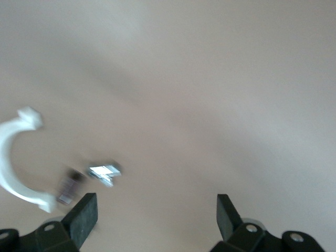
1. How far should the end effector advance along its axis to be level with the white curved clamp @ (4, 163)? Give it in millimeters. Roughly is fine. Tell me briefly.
Close to 222 mm.
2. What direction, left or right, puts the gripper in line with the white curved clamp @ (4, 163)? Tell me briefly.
The white curved clamp @ (4, 163)? left.
